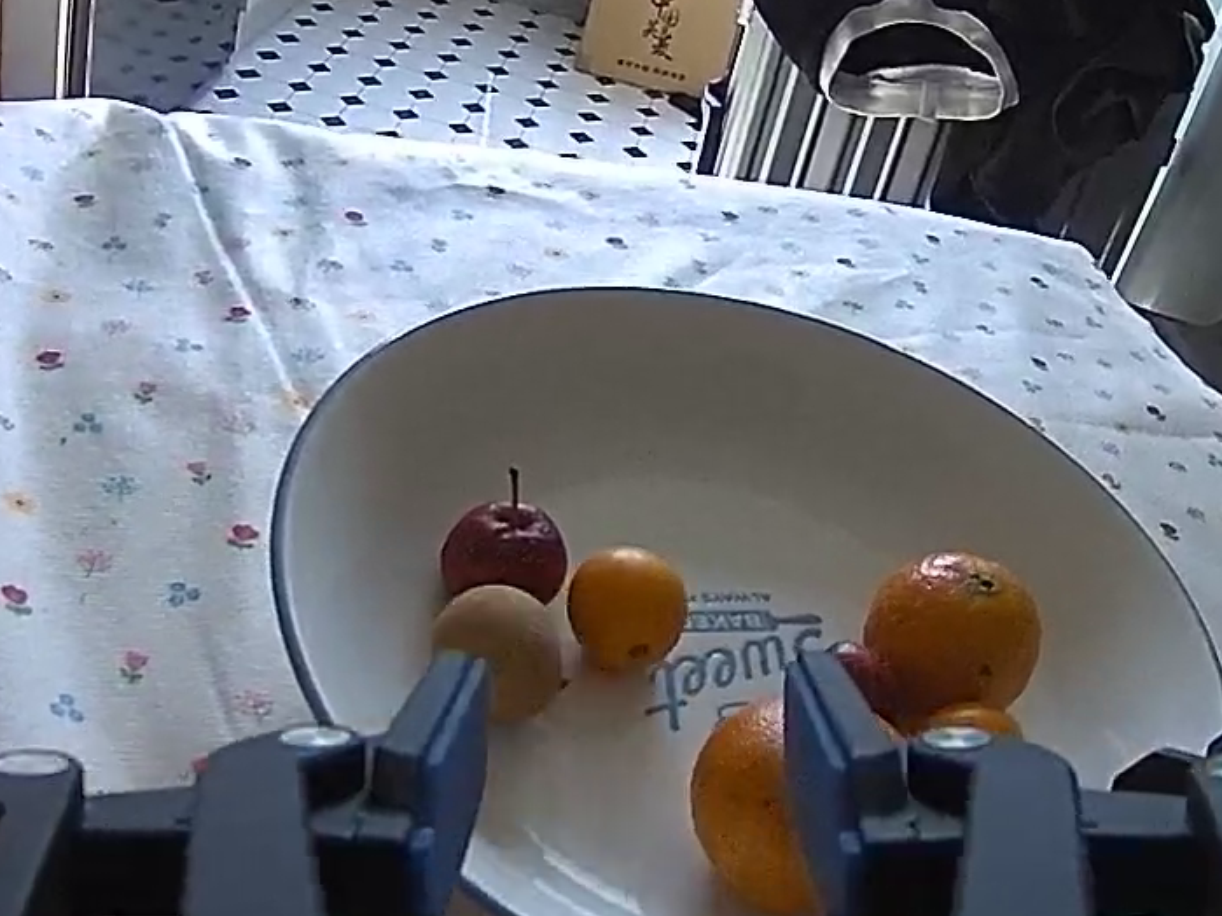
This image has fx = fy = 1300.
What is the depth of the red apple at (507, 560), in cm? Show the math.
Real size ≈ 2.5 cm
Opposite edges: (465, 515), (546, 602)
Size in pixels = √((546 − 465)² + (602 − 515)²) = 119 px
Distance = focal length × real size ÷ size in pixels = 1300 × 2.5 ÷ 119 = 27.3 cm
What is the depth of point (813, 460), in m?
0.336
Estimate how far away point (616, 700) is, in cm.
26.8
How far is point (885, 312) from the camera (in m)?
0.452
